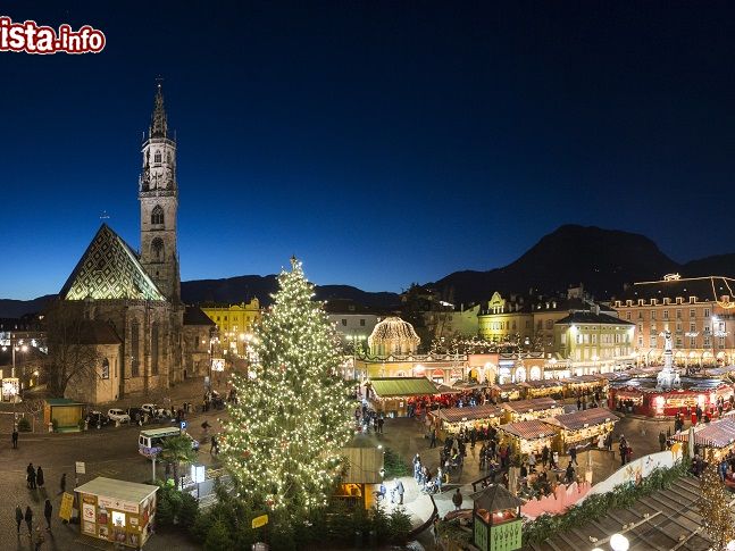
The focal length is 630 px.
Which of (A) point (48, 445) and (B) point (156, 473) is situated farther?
(A) point (48, 445)

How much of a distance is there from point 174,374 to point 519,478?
47.3 metres

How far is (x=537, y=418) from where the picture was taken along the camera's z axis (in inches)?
1269

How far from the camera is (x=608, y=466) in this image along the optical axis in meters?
28.3

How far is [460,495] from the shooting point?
22072 millimetres

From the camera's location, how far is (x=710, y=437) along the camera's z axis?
28.0m

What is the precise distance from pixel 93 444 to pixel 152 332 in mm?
27328

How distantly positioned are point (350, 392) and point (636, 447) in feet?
63.5

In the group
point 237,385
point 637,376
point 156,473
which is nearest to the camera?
point 237,385

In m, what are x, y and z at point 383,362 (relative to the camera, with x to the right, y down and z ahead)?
(1.38, 7.55, 54.06)

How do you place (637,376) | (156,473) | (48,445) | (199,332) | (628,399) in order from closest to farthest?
(156,473)
(48,445)
(628,399)
(637,376)
(199,332)

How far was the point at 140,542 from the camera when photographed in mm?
18349

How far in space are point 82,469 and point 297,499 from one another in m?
6.98

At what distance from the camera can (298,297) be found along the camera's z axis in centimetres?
1986

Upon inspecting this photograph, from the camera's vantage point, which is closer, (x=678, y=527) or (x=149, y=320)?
(x=678, y=527)

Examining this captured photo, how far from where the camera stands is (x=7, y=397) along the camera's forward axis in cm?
4296

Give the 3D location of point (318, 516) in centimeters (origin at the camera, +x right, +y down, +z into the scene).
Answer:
(-150, 744, 1936)

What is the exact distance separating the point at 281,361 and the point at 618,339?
66606 millimetres

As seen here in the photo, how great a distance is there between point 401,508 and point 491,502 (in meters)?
5.93

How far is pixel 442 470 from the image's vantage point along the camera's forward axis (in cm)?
2667

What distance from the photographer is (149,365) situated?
55644 mm

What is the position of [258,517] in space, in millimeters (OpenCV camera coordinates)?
(-3163, 7031, 18220)

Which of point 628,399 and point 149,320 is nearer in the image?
point 628,399
